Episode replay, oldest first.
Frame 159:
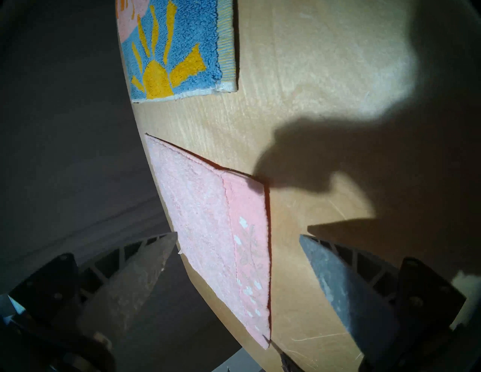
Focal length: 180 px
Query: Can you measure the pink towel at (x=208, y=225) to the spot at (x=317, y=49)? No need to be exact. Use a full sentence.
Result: The distance separating the pink towel at (x=208, y=225) and the spot at (x=317, y=49) is roughly 23 centimeters.
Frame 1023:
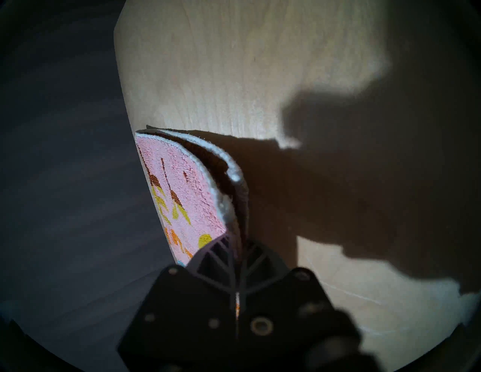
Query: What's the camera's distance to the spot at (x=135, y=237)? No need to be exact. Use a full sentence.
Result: In camera coordinates, the spot at (x=135, y=237) has a depth of 98 centimeters.
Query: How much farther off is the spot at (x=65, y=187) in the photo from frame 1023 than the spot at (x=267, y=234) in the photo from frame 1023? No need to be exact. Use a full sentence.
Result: The camera's distance to the spot at (x=65, y=187) in the photo from frame 1023 is greater than its distance to the spot at (x=267, y=234) in the photo from frame 1023 by 56 centimeters.
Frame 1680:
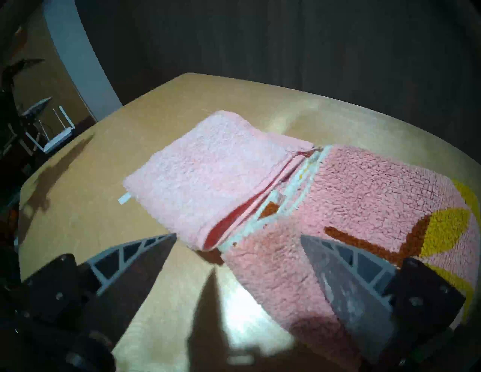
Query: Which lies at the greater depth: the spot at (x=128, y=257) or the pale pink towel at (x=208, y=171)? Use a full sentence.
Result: Of the spot at (x=128, y=257) and the pale pink towel at (x=208, y=171), the one with the larger depth is the pale pink towel at (x=208, y=171).
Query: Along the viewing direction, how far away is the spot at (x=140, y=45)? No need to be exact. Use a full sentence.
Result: From the lens, the spot at (x=140, y=45) is about 165 centimeters away.
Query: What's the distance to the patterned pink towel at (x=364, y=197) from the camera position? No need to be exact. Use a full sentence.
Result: The distance from the camera to the patterned pink towel at (x=364, y=197) is 13 centimeters.
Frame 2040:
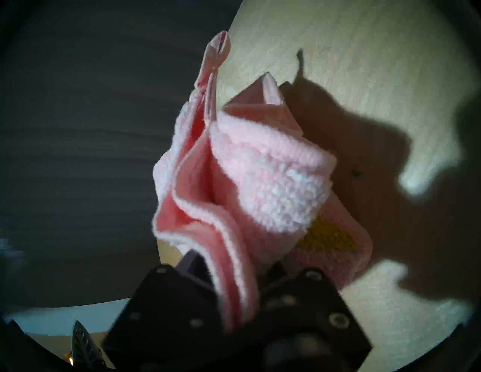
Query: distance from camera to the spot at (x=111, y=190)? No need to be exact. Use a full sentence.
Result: The camera is separated from the spot at (x=111, y=190) by 116 centimeters.
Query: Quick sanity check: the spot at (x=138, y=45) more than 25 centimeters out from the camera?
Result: Yes
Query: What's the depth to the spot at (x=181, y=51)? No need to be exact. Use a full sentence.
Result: The photo places the spot at (x=181, y=51) at a depth of 70 centimeters.
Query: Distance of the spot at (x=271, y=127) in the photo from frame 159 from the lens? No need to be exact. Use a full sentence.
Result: The spot at (x=271, y=127) in the photo from frame 159 appears at a camera distance of 11 centimeters.
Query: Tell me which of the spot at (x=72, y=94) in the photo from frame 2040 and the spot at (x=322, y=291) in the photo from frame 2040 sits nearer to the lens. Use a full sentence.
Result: Between the spot at (x=72, y=94) in the photo from frame 2040 and the spot at (x=322, y=291) in the photo from frame 2040, the one that comes first in depth is the spot at (x=322, y=291) in the photo from frame 2040.
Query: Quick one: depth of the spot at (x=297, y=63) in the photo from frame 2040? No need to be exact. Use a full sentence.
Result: The distance from the camera to the spot at (x=297, y=63) in the photo from frame 2040 comes out to 16 centimeters.
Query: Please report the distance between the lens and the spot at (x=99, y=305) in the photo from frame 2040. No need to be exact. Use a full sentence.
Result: From the lens, the spot at (x=99, y=305) in the photo from frame 2040 is about 109 centimeters away.
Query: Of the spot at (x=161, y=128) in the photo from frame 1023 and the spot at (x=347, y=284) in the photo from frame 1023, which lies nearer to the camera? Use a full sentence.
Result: Of the spot at (x=161, y=128) in the photo from frame 1023 and the spot at (x=347, y=284) in the photo from frame 1023, the one in front from the camera's view is the spot at (x=347, y=284) in the photo from frame 1023.
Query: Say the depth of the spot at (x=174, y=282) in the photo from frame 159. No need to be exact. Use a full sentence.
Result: The camera sees the spot at (x=174, y=282) in the photo from frame 159 at a depth of 135 centimeters.
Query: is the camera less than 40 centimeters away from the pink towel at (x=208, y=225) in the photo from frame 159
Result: Yes
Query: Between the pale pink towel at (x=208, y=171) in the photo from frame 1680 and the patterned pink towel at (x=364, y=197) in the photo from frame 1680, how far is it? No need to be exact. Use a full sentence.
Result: The patterned pink towel at (x=364, y=197) in the photo from frame 1680 and the pale pink towel at (x=208, y=171) in the photo from frame 1680 are 15 centimeters apart.
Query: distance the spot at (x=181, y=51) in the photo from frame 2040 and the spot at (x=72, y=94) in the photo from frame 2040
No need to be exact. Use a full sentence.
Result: Measured point to point, the spot at (x=181, y=51) in the photo from frame 2040 and the spot at (x=72, y=94) in the photo from frame 2040 are 50 centimeters apart.
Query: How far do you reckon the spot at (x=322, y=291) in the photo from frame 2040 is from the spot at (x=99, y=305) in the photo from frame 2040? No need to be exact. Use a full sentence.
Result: The distance of the spot at (x=322, y=291) in the photo from frame 2040 from the spot at (x=99, y=305) in the photo from frame 2040 is about 167 centimeters.
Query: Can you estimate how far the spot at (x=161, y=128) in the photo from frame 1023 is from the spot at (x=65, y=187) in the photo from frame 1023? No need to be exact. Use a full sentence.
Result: Going straight from the spot at (x=65, y=187) in the photo from frame 1023 to the spot at (x=161, y=128) in the photo from frame 1023 covers 81 centimeters.
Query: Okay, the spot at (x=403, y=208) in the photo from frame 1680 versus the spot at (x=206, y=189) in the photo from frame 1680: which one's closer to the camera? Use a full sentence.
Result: In the depth comparison of the spot at (x=403, y=208) in the photo from frame 1680 and the spot at (x=206, y=189) in the photo from frame 1680, the closer one is the spot at (x=403, y=208) in the photo from frame 1680.
